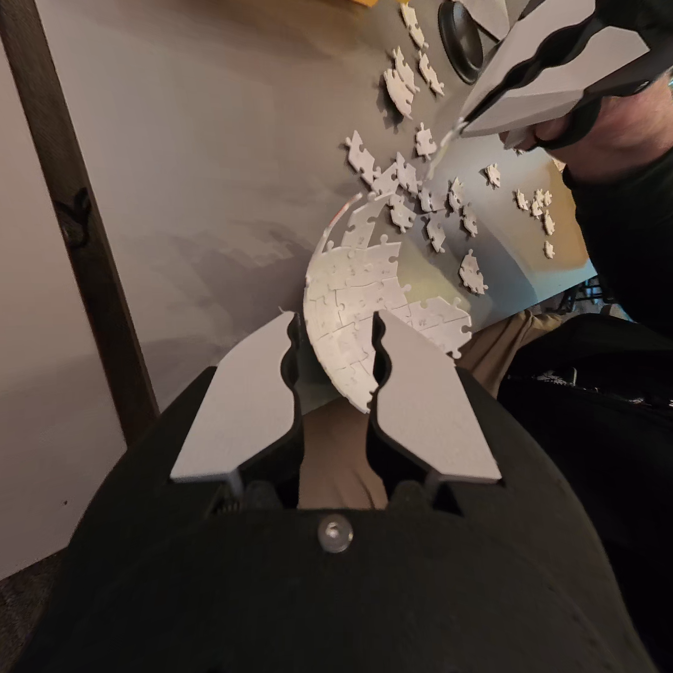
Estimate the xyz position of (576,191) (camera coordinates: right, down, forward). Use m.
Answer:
(0.254, -0.153, 0.299)

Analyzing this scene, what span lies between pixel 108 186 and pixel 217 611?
0.559 ft

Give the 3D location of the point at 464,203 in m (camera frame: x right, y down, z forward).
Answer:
(0.153, -0.159, 0.337)

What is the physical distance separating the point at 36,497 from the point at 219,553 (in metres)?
0.134

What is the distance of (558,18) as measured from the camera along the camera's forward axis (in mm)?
164

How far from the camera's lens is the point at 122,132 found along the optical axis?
0.454 feet

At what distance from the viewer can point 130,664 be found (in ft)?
0.120

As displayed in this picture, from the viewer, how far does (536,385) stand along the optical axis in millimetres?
338

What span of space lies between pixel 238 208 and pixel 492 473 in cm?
17.9

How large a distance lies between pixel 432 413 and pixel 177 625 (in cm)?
6.4

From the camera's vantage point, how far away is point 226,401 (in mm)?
80

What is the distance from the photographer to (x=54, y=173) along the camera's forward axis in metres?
0.130

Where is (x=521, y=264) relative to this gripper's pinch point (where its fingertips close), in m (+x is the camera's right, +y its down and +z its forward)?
(0.279, -0.099, 0.284)

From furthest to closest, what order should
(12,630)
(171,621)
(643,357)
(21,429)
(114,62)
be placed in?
(12,630)
(643,357)
(114,62)
(21,429)
(171,621)

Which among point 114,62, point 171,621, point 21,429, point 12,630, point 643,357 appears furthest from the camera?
point 12,630

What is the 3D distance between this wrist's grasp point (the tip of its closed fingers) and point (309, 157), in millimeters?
136

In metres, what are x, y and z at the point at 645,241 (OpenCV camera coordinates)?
(0.332, -0.102, 0.303)

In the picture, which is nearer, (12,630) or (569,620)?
(569,620)

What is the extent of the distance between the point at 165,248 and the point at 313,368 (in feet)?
0.362

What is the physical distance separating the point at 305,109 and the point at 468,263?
0.745 feet

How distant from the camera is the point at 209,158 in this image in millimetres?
162

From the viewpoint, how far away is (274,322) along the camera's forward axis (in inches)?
4.54

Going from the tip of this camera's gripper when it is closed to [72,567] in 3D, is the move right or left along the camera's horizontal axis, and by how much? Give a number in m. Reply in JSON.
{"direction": "left", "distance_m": 0.045}

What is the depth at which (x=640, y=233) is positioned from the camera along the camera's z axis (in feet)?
0.981

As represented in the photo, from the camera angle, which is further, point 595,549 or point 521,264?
point 521,264

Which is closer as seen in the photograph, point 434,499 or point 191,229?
point 434,499

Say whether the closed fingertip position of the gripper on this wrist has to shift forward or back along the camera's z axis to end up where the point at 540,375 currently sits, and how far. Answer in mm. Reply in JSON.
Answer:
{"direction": "forward", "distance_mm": 208}
